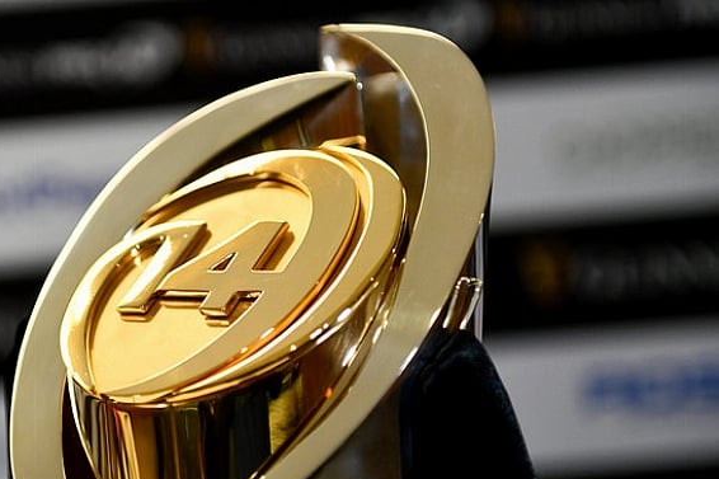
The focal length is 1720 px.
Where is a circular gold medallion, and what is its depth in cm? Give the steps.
Position in the image: (231, 273)
Edges: (69, 370), (394, 174)
Span in the image = √((394 - 69)² + (370 - 174)²) = 380 px
True span ≈ 15.0 cm
Depth = focal length · true span / span in the image = 1720 · 15.0 / 380 = 67.9 cm
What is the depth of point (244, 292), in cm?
66.9
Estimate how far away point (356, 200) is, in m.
0.67
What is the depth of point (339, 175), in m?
0.69
